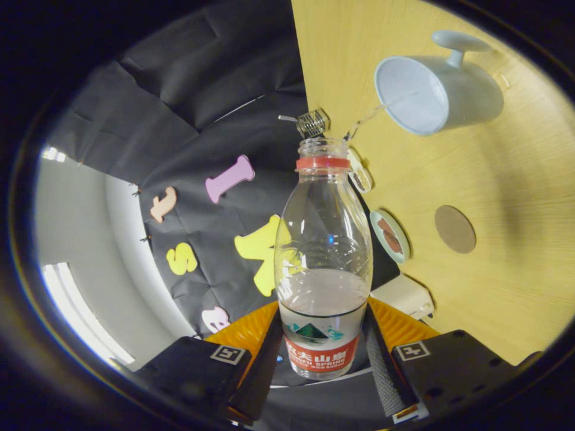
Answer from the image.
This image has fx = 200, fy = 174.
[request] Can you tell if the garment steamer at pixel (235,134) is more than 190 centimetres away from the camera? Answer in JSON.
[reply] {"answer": null}
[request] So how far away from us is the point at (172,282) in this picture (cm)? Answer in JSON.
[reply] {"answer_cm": 107.5}
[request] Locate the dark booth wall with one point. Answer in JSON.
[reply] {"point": [194, 149]}
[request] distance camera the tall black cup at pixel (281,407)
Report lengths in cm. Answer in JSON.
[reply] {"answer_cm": null}
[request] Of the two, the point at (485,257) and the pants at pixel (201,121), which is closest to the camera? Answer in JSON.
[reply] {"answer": null}
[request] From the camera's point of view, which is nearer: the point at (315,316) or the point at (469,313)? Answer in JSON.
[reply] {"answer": "point at (315,316)"}
